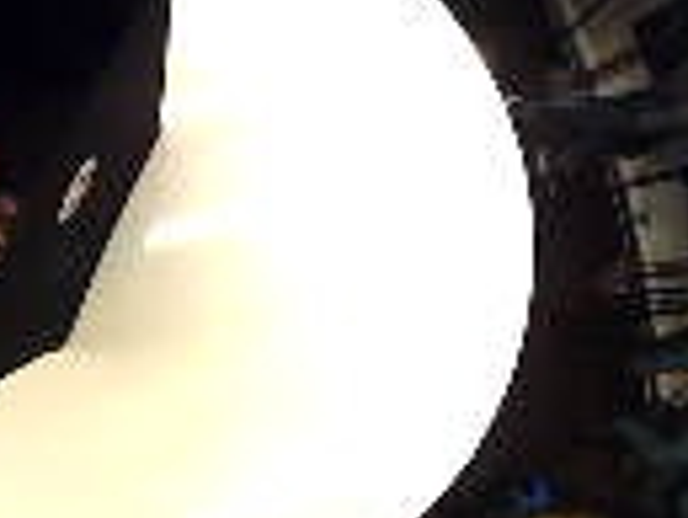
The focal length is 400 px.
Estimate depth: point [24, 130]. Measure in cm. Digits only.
34.5
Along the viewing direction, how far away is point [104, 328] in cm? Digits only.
38.2
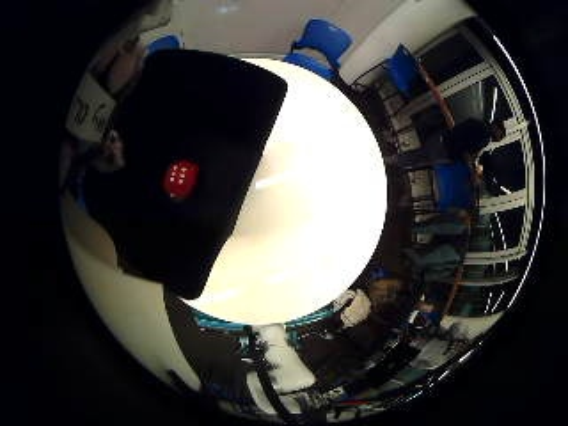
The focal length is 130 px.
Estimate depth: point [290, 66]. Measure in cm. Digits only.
51.0
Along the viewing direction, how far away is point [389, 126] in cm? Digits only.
206.3
